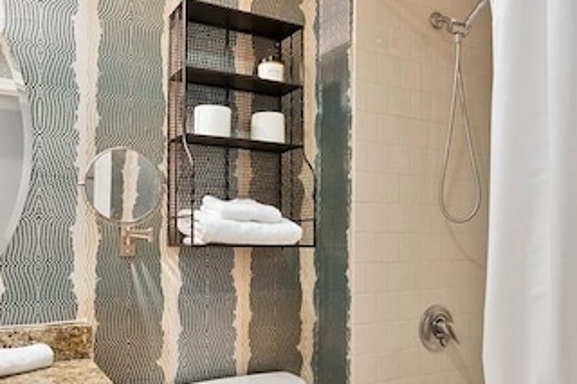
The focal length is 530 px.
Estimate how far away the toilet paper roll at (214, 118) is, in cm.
167.1
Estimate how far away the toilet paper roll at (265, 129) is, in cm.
177.0
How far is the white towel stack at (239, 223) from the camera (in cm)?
164.9
